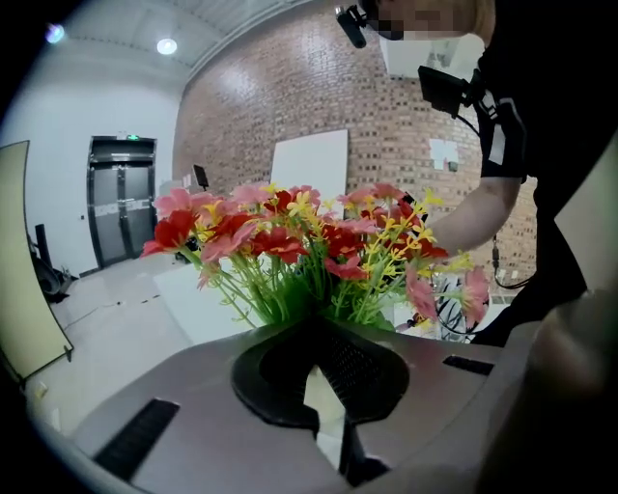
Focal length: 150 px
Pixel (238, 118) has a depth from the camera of 177.0 centimetres.
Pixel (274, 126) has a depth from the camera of 159.5 centimetres.
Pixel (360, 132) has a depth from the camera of 126.4 centimetres.
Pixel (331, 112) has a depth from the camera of 130.3 centimetres.
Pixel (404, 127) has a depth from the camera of 108.4 centimetres.
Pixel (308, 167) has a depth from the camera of 145.6 centimetres.
